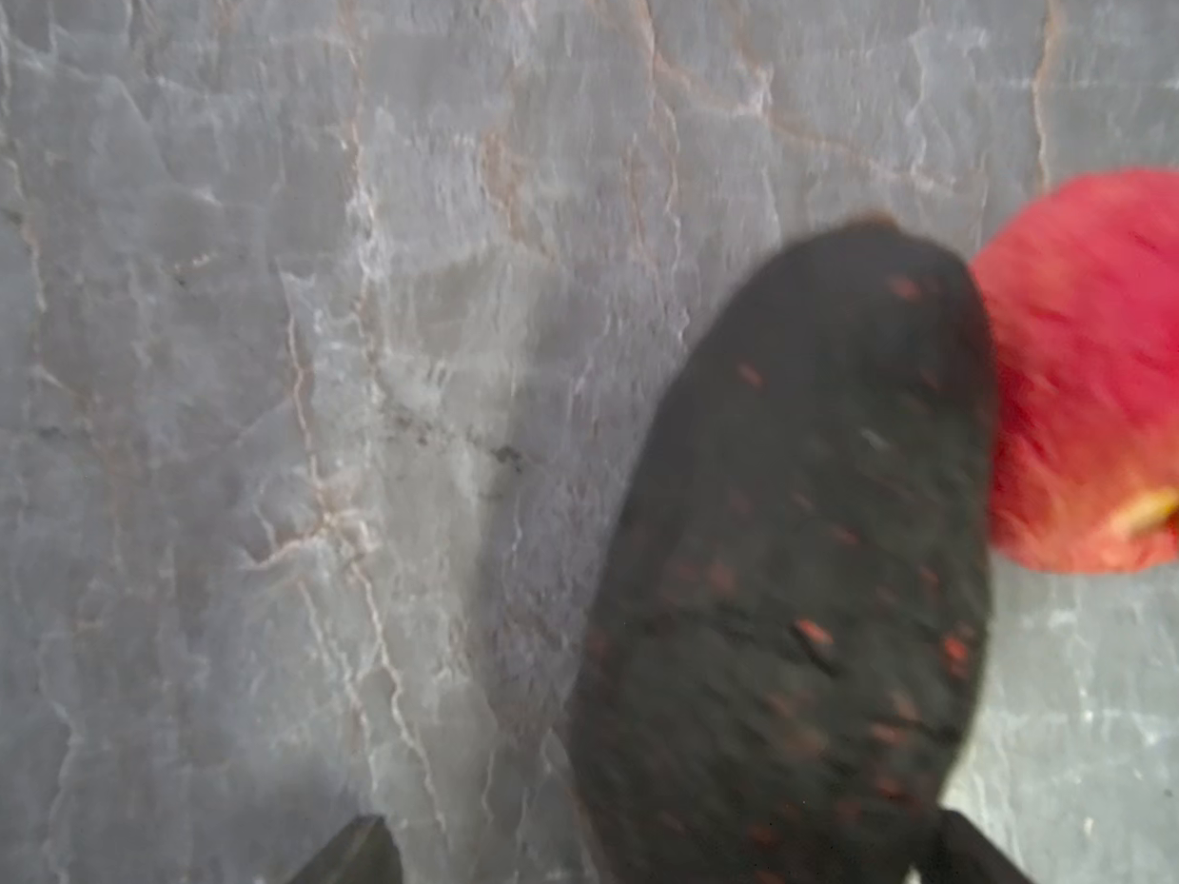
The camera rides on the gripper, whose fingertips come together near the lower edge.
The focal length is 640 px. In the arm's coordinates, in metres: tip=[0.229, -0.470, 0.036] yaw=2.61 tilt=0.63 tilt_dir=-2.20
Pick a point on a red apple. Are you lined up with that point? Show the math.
Red apple: at (1173, 363)
Spot straight below the gripper: (628, 816)
Error right in the picture ~ 0.068 m
Error up in the picture ~ 0.063 m
Picture right, in the arm's axes = (cos(yaw), sin(yaw)) = (cos(2.61), sin(2.61)) = (-0.862, 0.507)
Picture up, in the arm's axes = (-sin(yaw), cos(yaw)) = (-0.507, -0.862)
Move = error right * picture right + error up * picture up = 0.068 * (-0.862, 0.507) + 0.063 * (-0.507, -0.862) = (-0.091, -0.020) m
New position = tip + move = (0.229, -0.470) + (-0.091, -0.020) = (0.138, -0.490) m
Length of the move = sqrt((-0.091)**2 + (-0.020)**2) = 0.093 m
Lined up (within 0.02 m)? 0.093 >= 0.02, so no
